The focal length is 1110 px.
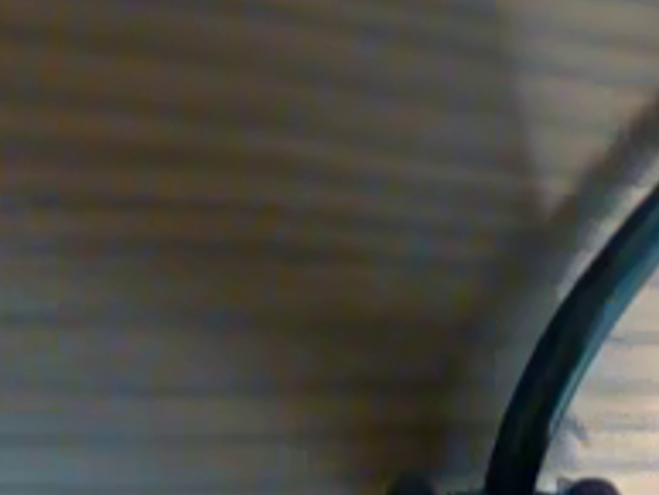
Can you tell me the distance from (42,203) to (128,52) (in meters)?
0.012

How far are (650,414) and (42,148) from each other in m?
0.063

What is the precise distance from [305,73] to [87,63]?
1.5 centimetres

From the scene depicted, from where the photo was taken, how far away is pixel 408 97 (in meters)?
0.085

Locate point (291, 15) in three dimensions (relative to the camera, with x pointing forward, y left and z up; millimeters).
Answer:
(80, 3, 17)

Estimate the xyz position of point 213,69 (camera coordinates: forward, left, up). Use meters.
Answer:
(0.080, 0.008, 0.013)

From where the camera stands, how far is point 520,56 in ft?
0.285

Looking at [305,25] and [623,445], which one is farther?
[623,445]

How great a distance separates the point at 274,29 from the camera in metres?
0.080

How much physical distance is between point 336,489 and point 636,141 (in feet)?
0.131

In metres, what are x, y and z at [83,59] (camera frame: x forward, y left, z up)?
(0.077, 0.016, 0.013)

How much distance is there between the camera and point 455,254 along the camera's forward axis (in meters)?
0.093

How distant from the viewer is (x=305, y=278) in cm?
8.9

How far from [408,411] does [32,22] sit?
0.045m

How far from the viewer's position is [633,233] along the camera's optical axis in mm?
94

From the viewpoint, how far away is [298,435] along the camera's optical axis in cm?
9.5

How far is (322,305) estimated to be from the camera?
0.298ft

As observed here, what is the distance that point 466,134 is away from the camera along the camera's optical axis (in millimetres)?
88

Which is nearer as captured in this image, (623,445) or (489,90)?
(489,90)
